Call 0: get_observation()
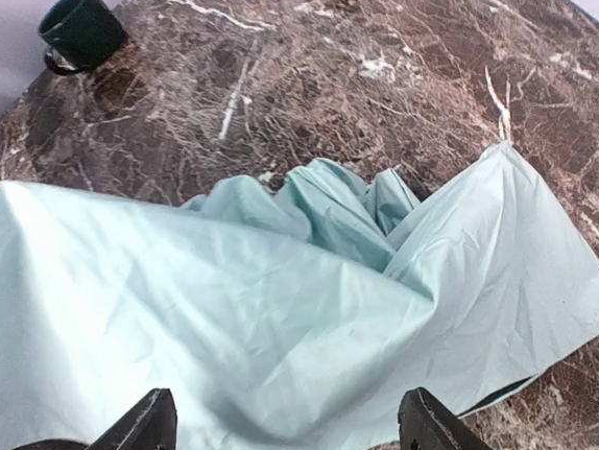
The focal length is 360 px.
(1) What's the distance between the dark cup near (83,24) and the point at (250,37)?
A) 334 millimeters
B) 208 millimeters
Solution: B
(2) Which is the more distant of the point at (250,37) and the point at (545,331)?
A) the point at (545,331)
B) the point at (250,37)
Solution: B
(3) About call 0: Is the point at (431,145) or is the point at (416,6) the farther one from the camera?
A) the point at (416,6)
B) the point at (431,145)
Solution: A
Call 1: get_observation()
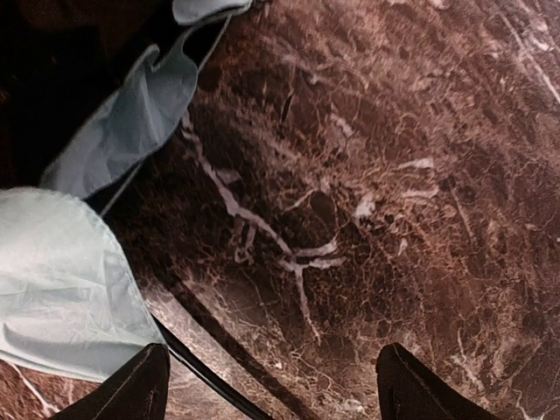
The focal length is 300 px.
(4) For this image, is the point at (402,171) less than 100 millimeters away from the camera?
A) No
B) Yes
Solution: A
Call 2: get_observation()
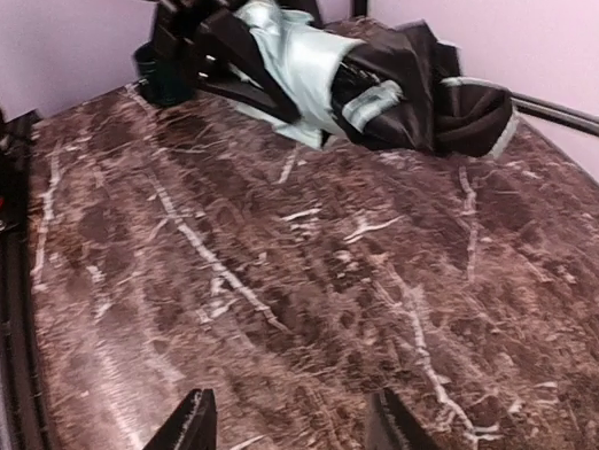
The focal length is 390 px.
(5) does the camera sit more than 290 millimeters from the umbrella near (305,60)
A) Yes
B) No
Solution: B
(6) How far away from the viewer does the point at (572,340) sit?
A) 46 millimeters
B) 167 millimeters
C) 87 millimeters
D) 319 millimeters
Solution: D
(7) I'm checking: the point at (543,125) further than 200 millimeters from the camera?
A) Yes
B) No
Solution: A
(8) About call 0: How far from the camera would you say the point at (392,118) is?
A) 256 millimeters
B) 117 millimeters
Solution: A
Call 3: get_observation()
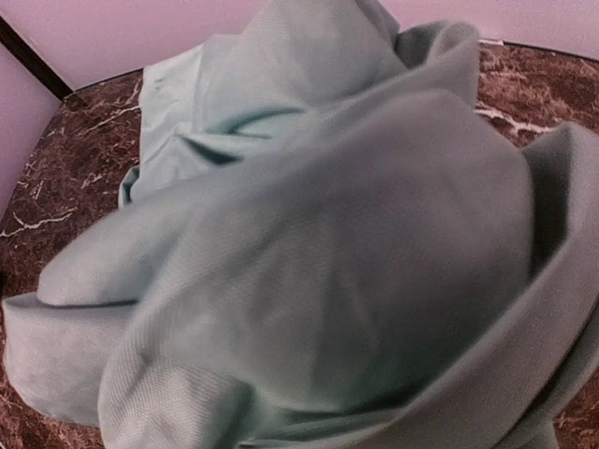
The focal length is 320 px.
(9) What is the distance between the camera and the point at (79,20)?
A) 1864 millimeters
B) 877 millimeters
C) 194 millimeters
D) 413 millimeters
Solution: D
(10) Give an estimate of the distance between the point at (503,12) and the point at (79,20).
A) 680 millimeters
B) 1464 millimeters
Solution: A
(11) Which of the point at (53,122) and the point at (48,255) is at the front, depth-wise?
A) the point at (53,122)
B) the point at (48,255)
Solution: B
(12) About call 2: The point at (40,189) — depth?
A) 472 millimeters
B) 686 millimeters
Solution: A
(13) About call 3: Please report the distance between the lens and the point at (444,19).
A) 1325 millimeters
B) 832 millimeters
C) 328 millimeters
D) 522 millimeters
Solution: C
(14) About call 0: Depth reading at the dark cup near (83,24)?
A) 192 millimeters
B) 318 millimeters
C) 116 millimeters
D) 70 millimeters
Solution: B
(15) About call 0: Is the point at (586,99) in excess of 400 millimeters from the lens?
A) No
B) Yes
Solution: A
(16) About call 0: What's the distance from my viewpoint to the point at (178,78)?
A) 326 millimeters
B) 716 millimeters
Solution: A
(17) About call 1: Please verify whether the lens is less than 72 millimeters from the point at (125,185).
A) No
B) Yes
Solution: A
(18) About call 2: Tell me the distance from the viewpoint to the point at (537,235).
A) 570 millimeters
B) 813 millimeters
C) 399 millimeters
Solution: C
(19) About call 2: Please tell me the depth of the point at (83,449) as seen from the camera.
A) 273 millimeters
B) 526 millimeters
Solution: A
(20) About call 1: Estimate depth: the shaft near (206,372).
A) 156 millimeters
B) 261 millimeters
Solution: A
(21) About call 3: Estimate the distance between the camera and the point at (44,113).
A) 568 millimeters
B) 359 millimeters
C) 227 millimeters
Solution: A
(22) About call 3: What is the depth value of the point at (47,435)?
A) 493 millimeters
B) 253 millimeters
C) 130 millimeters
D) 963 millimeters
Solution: B
